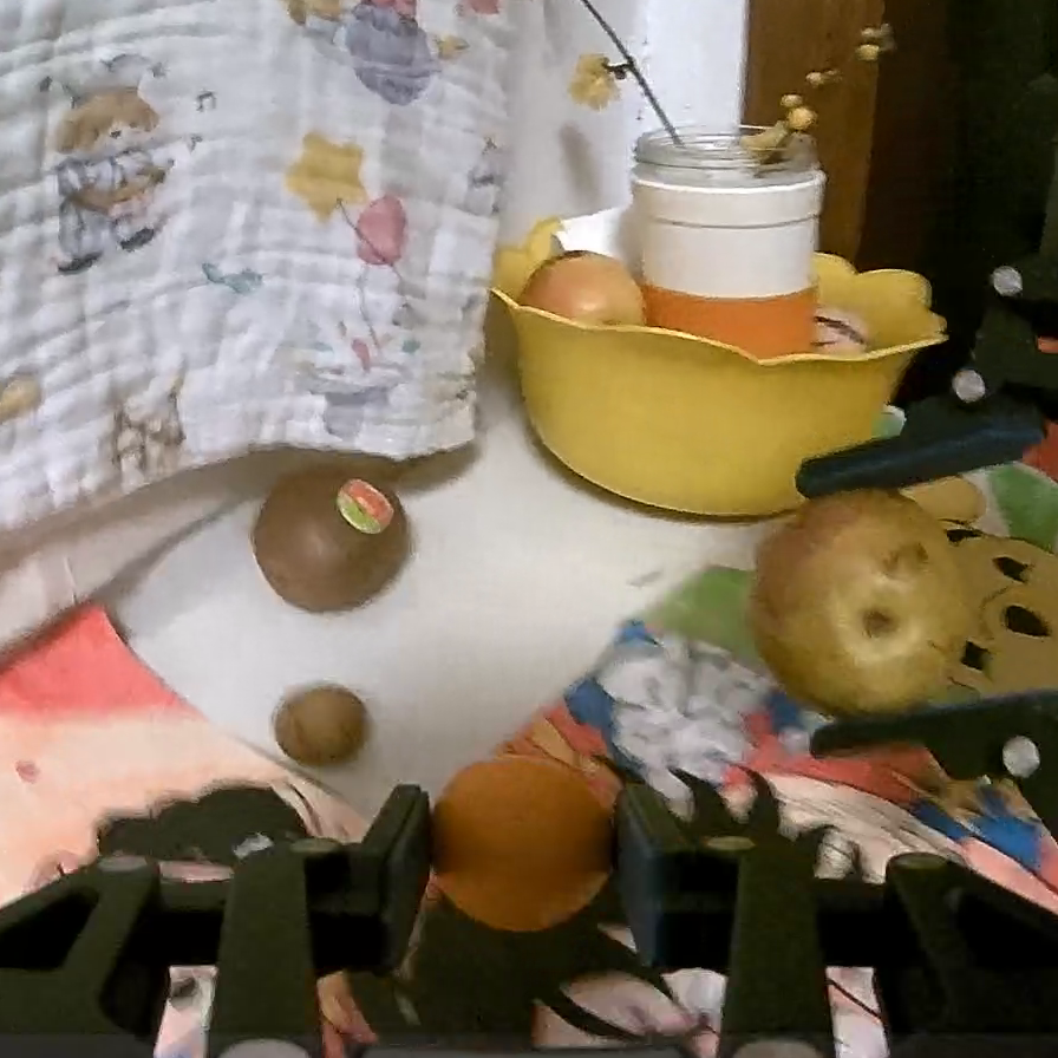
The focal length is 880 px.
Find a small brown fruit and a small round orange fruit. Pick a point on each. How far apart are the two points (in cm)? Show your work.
Small brown fruit: at (321, 724), depth ≈ 26.3 cm
Small round orange fruit: at (520, 860), depth ≈ 15.6 cm
Gap across the image ≈ 6.2 cm
Depth gap = 26.3 - 15.6 = 10.7 cm
Straight-line distance = √(gap across the image² + depth gap²) = √(6.2² + 10.7²) = 12.4 cm
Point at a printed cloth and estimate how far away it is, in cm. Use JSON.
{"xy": [18, 169], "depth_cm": 19.8}
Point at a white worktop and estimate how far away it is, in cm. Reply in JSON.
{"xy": [478, 594], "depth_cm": 35.0}
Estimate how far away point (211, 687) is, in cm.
30.1
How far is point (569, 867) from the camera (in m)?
0.158
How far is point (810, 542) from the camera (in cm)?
17.6
